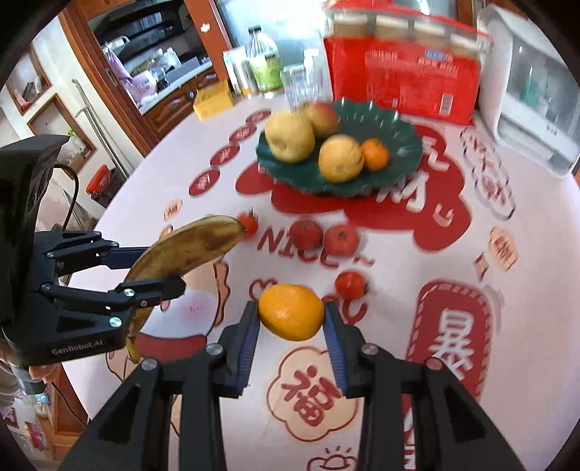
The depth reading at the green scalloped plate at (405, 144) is 25.3cm.
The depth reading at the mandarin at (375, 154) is 23.3cm.
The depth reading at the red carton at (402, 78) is 24.8cm.
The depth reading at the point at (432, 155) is 25.7cm.
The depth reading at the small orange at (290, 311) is 10.4cm.
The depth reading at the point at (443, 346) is 15.0cm.
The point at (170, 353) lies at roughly 20.1cm from the camera.
